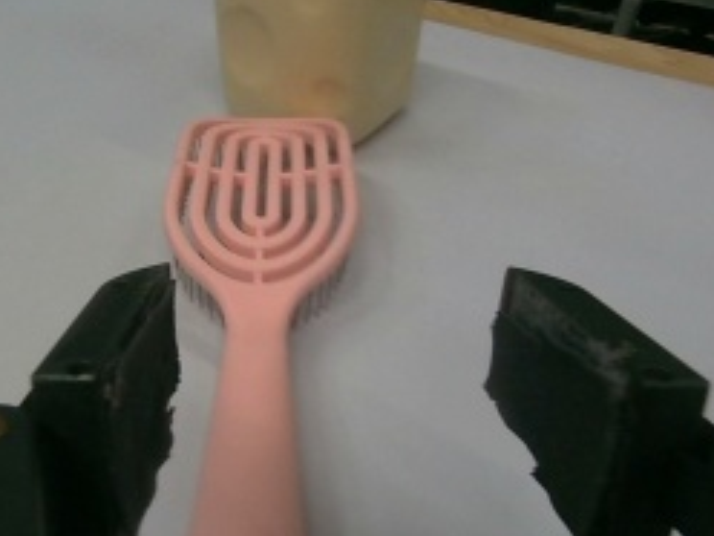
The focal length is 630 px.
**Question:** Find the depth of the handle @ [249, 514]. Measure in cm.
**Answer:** 14.3 cm

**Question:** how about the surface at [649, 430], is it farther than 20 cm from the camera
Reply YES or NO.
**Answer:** NO

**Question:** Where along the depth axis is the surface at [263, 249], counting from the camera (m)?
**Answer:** 0.221 m

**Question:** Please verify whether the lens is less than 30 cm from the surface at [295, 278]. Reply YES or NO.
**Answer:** YES

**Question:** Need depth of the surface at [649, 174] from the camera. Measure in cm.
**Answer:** 32.0 cm

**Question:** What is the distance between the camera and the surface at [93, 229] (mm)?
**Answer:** 266 mm

